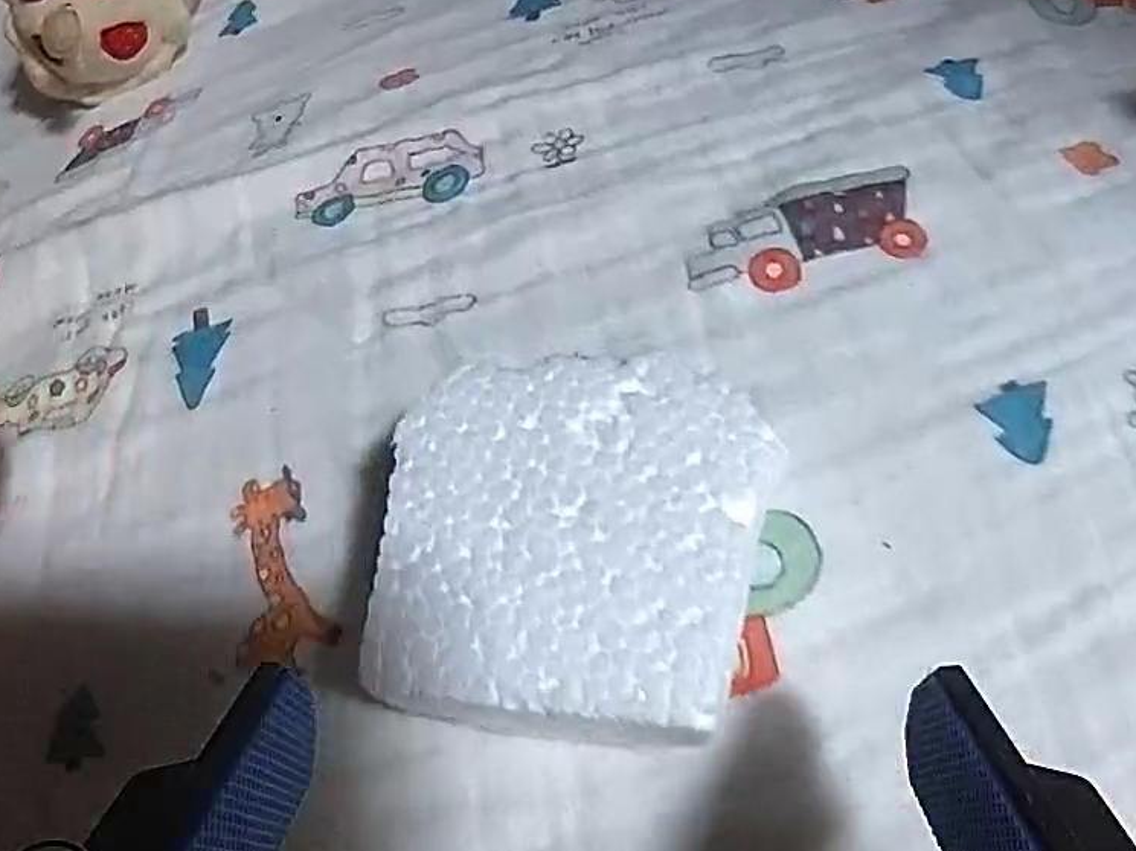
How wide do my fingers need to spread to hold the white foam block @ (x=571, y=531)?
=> 6.1 cm.
